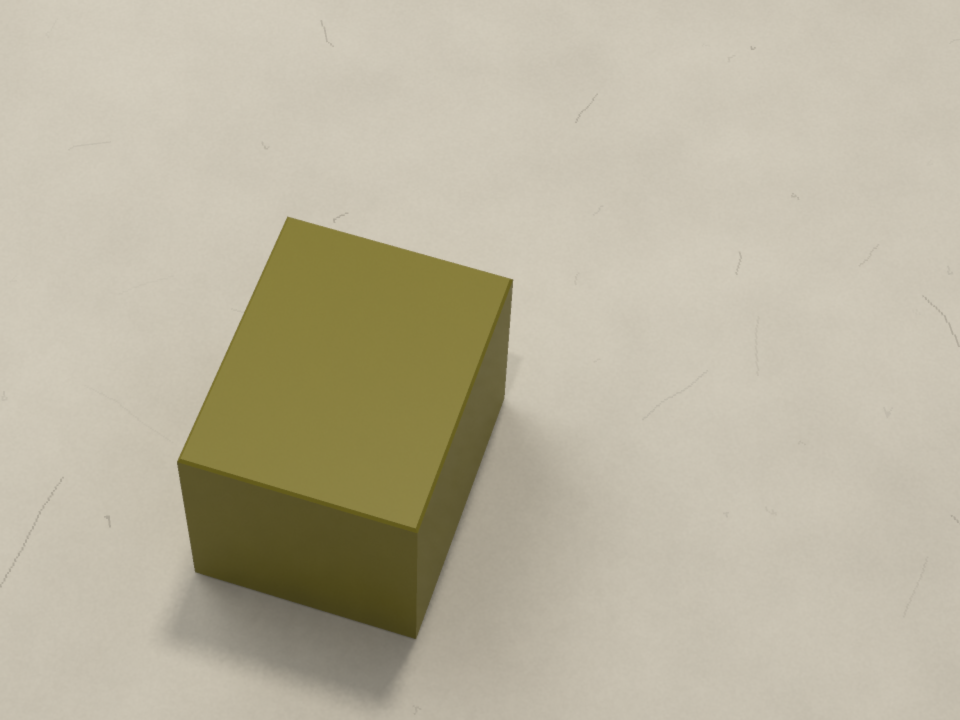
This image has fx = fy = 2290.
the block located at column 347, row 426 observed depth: 0.417 m.
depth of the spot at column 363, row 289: 0.433 m.
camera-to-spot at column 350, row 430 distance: 0.417 m.
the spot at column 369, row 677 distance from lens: 0.439 m.
